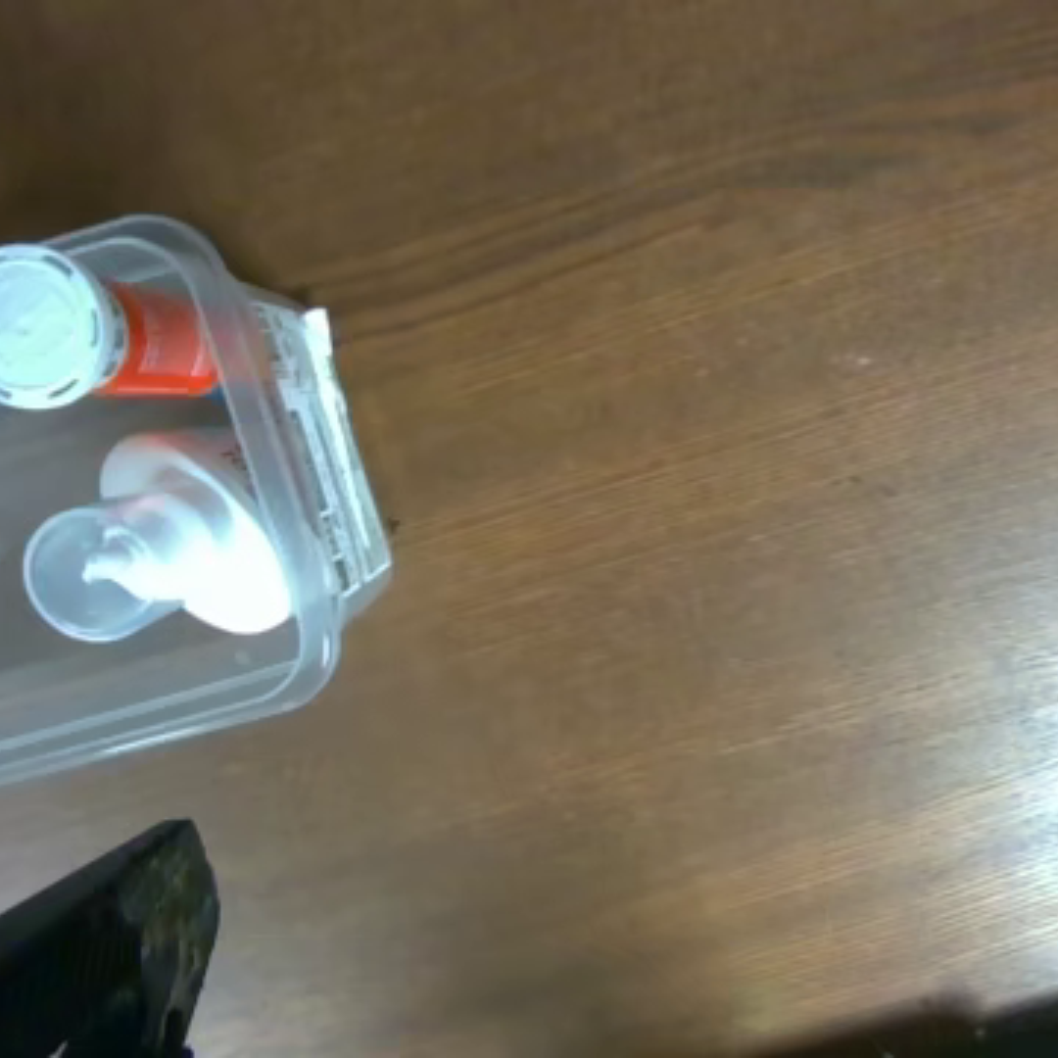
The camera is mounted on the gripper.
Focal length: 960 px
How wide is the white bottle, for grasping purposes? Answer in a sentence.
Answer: The real-world width of the white bottle is close to 5.5 centimeters.
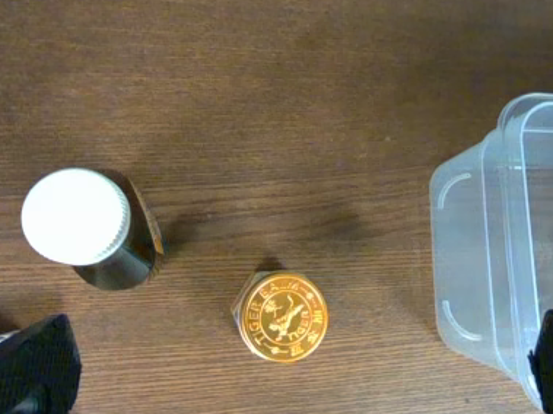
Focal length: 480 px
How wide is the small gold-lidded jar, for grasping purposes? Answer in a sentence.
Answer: The real-world width of the small gold-lidded jar is close to 4.2 centimeters.
